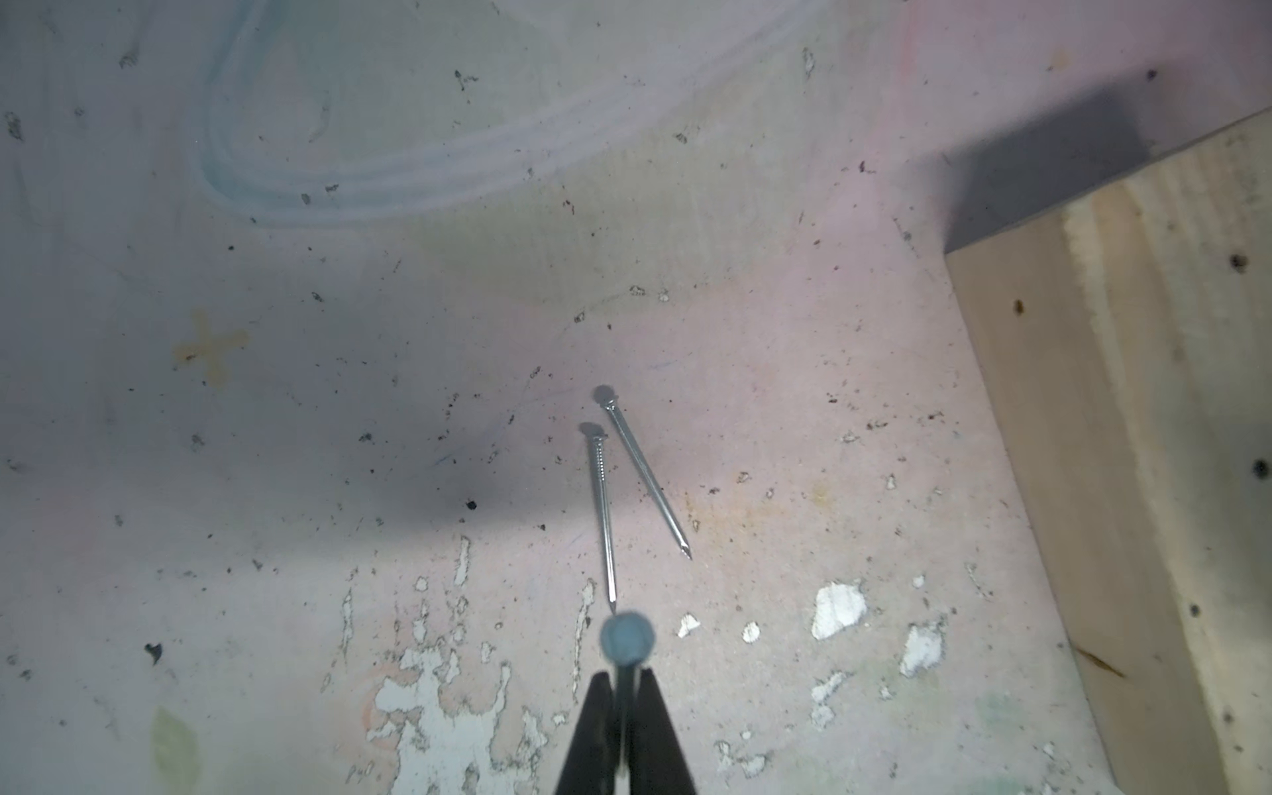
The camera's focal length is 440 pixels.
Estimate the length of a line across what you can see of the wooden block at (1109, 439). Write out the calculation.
Actual size ≈ 18.4 cm
Opposite edges: (1109, 183), (1109, 757)
Size in the image = 757 − 183 = 574 px
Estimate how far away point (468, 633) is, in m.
0.16
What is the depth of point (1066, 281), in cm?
11.6
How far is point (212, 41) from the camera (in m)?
0.14
